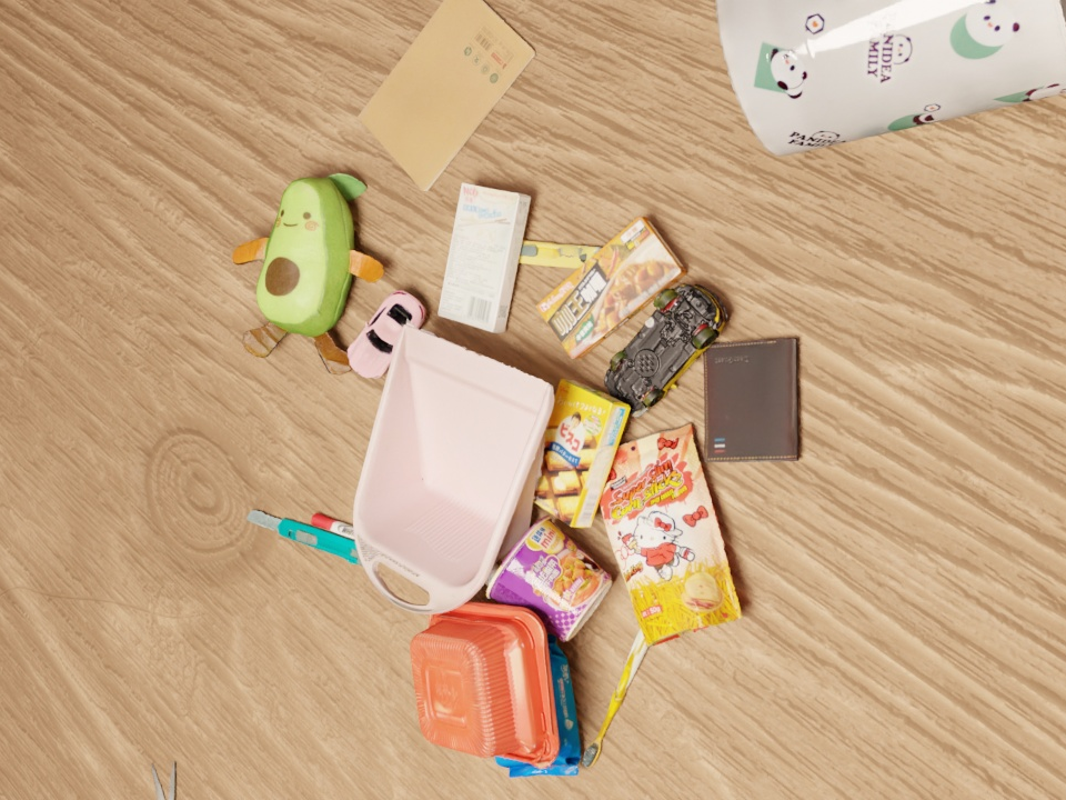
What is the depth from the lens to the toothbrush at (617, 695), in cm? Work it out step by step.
Opposite edges: (644, 637), (584, 766)
True size across the line of sight ≈ 15.1 cm
Size in pixels = √((644 - 584)² + (766 - 637)²) = 142 px
Focal length ≈ 1020 px
Depth = focal length · true size / size in pixels = 1020 · 15.1 / 142 = 108.5 cm
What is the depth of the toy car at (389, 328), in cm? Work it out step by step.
Opposite edges: (415, 296), (356, 373)
True size across the line of sight ≈ 11.6 cm
Size in pixels = √((415 - 356)² + (373 - 296)²) = 97 px
Depth = focal length · true size / size in pixels = 1020 · 11.6 / 97 = 122.0 cm
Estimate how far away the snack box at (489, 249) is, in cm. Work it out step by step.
Opposite edges: (496, 189), (470, 326)
True size across the line of sight ≈ 15.8 cm
Size in pixels = √((496 - 470)² + (326 - 189)²) = 139 px
Depth = focal length · true size / size in pixels = 1020 · 15.8 / 139 = 115.9 cm
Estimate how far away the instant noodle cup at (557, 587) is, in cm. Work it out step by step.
Opposite edges: (509, 552), (592, 614)
True size across the line of sight ≈ 10.9 cm
Size in pixels = √((592 - 509)² + (614 - 552)²) = 104 px
Depth = focal length · true size / size in pixels = 1020 · 10.9 / 104 = 106.9 cm
